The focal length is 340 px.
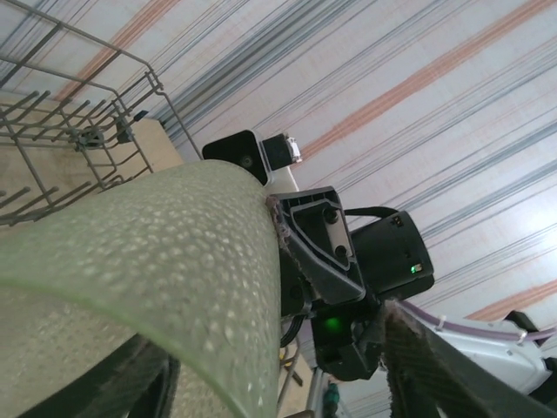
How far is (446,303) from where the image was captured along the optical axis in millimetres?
781

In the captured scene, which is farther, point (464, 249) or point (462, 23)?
point (464, 249)

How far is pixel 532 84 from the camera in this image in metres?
0.676

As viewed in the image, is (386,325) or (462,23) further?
(462,23)

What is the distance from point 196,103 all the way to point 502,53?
0.671 m

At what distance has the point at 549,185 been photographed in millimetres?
698

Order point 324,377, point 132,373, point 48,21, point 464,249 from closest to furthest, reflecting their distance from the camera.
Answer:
point 132,373, point 48,21, point 464,249, point 324,377

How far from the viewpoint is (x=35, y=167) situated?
43.0 cm

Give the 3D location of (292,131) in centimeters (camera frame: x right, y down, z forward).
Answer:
(4.2, -17.8, 79.9)

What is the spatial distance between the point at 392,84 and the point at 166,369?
30.51 inches

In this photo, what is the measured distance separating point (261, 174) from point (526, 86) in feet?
2.360

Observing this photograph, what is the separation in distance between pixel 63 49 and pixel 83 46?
0.091 ft

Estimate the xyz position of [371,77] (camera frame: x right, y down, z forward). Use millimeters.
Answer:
(212, -283, 743)

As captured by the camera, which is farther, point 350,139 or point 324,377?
point 324,377

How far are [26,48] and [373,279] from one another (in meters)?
0.514

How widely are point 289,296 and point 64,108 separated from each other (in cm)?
54.9

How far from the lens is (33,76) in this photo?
48.2 centimetres

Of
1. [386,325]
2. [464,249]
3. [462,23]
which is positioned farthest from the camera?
[464,249]

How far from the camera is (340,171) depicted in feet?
2.587

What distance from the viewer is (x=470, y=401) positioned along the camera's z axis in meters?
0.061

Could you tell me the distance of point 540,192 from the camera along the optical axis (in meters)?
0.703

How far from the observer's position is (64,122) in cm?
48.6

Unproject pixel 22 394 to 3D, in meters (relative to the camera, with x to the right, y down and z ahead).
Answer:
(-0.077, 0.057, 0.102)
